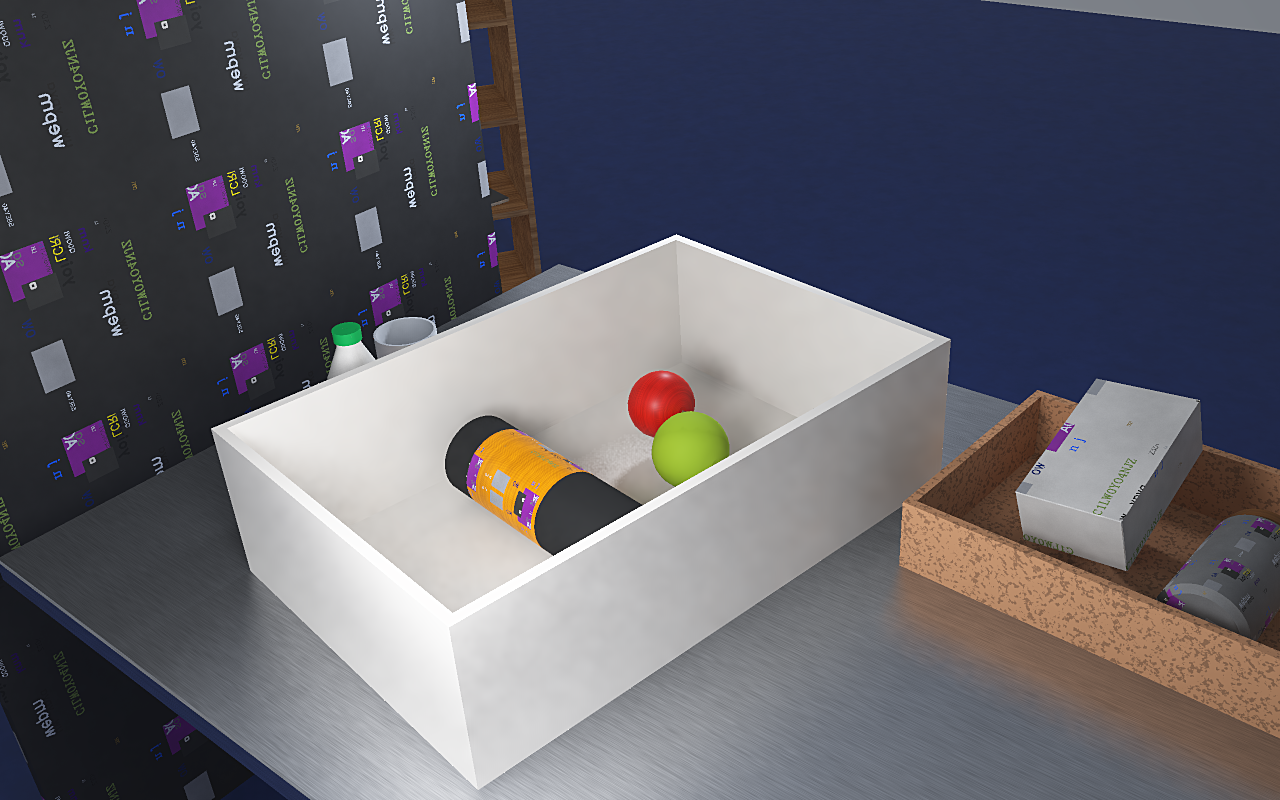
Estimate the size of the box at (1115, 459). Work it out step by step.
Actual span ≈ 18.0 cm
Edge pixels: (1059, 550), (1157, 392)
Span in the image = √((1157 - 1059)² + (550 - 392)²) = 186 px
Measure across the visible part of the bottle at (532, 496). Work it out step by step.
Actual span ≈ 8.5 cm
Edge pixels: (513, 527), (558, 454)
Span in the image = √((558 - 513)² + (527 - 454)²) = 86 px
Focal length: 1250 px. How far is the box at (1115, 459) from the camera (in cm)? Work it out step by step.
Distance = focal length · actual span / span in the image = 1250 · 18.0 / 186 = 121.0 cm
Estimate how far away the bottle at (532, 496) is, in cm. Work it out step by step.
Distance = focal length · actual span / span in the image = 1250 · 8.5 / 86 = 123.5 cm
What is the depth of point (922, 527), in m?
1.171
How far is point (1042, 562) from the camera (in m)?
1.090
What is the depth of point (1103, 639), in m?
1.079
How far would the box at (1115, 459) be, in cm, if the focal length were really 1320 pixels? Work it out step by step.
Distance = focal length · actual span / span in the image = 1320 · 18.0 / 186 = 127.7 cm
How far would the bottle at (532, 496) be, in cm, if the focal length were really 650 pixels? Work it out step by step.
Distance = focal length · actual span / span in the image = 650 · 8.5 / 86 = 64.2 cm
